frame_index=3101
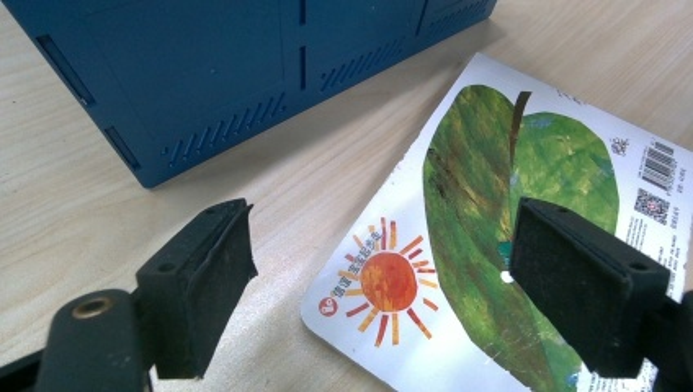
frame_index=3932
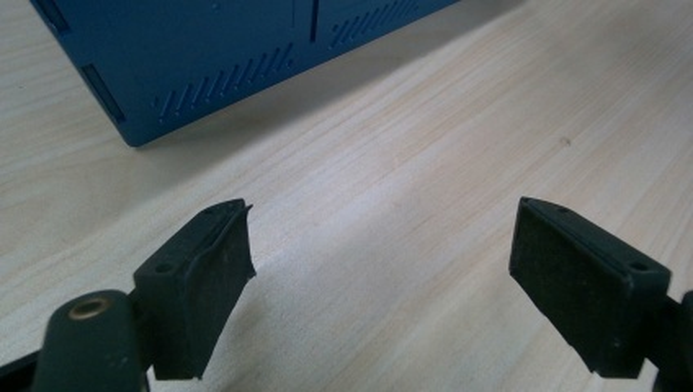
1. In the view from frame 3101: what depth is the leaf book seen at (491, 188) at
164 mm.
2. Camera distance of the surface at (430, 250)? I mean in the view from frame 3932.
140 mm.
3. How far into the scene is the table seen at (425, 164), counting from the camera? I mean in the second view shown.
158 mm.
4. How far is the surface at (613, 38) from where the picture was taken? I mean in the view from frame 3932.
229 mm.
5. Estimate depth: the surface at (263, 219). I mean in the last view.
134 mm.
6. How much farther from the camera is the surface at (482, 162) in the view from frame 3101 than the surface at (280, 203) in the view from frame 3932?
33 mm.
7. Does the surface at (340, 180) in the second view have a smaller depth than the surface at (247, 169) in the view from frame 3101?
Yes.
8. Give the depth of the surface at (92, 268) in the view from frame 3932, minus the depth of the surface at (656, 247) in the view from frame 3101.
-40 mm.
